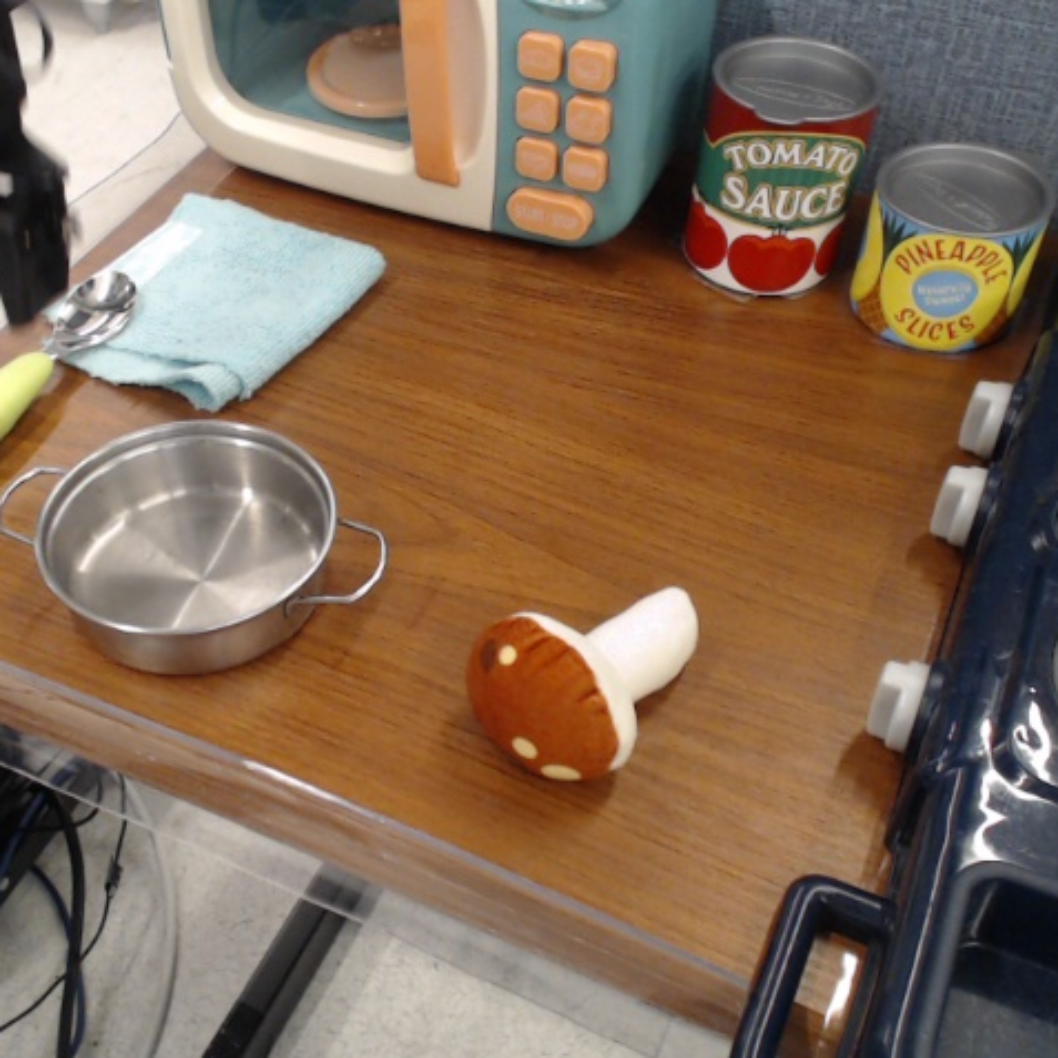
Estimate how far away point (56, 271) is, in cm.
48.0
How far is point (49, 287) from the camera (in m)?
0.482
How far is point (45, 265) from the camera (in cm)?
47.5
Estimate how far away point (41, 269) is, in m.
0.473
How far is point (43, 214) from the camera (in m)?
0.447
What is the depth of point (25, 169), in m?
0.432
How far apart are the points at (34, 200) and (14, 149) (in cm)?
1.7
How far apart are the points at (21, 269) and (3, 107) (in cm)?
5.5
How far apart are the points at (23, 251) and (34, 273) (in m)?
0.026
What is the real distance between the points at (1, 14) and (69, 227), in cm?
6.9
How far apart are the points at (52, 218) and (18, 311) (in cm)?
4.0
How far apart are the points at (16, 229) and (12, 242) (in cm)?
0.5
